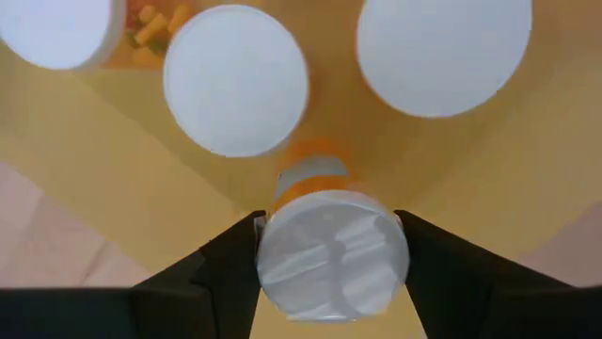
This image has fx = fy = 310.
in-plane offset from the tool axis to the white cap at x=237, y=83 (centimeters; use signs: + is right and down): (-3.0, -4.9)
the white cap at x=237, y=83 distance to camera (centimeters): 9.0
